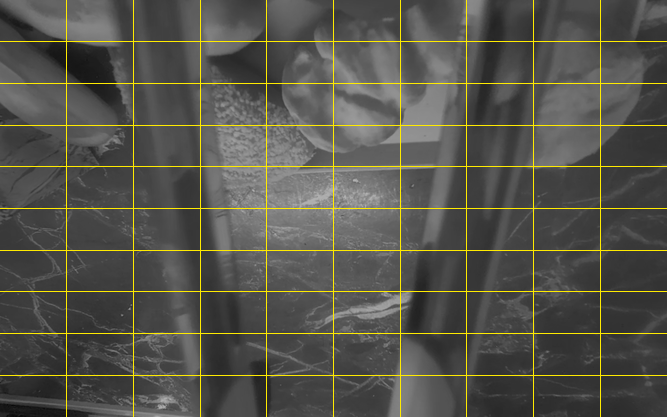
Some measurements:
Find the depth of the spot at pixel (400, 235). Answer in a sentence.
In this image, the depth of the spot at pixel (400, 235) is roughly 24.2 cm.
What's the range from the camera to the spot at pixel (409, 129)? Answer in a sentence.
The distance between the lens and the spot at pixel (409, 129) is 19.8 cm.
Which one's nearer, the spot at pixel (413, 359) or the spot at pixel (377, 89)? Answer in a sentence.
Between the spot at pixel (413, 359) and the spot at pixel (377, 89), the one closer to the camera is the spot at pixel (413, 359).
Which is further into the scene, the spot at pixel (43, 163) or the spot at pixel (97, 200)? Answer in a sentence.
Of the spot at pixel (43, 163) and the spot at pixel (97, 200), the camera is farther from the spot at pixel (97, 200).
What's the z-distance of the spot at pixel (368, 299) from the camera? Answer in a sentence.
The spot at pixel (368, 299) appears at a camera distance of 28.0 cm.
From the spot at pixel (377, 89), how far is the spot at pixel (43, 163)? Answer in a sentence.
Going straight from the spot at pixel (377, 89) to the spot at pixel (43, 163) covers 21.0 cm.
